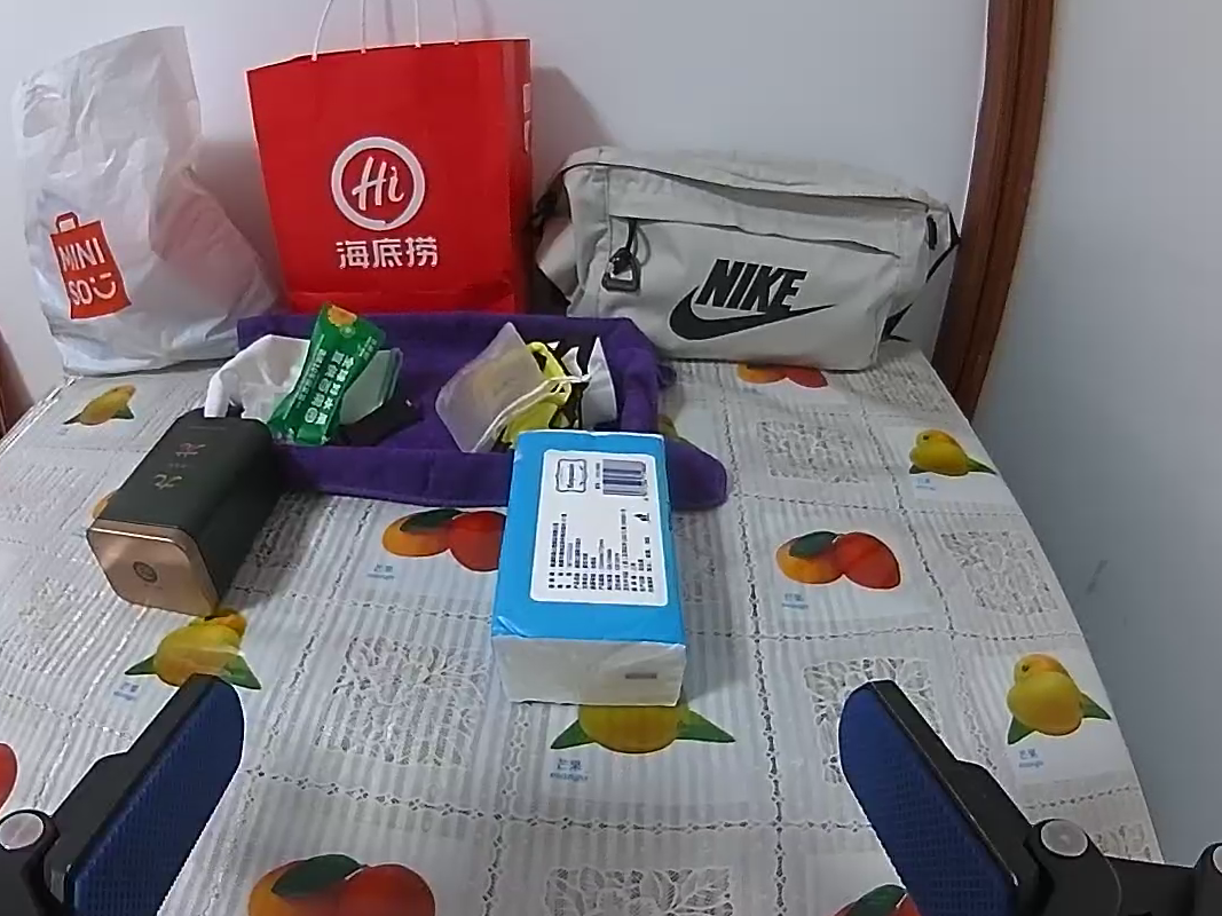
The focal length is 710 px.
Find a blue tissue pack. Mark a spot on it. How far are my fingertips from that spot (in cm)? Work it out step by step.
Where the fingertips would meet: at (549, 674), depth ≈ 12.9 cm
Blue tissue pack: at (591, 555), depth ≈ 34.3 cm
Ahead = object depth - fingertip depth = 34.3 - 12.9 = 21.4 cm
Right of the fingertips ≈ 2.2 cm
Down from the fingertips ≈ 0.0 cm
Total distance = sqrt(ahead^2 + right^2 + down^2) = sqrt(21.4^2 + 2.2^2 + 0.0^2) = 21.5 cm
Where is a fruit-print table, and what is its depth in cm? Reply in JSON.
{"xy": [643, 893], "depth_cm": 25.9}
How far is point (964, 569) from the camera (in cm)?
40.3
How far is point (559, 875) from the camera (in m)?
0.268
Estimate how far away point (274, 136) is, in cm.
53.6
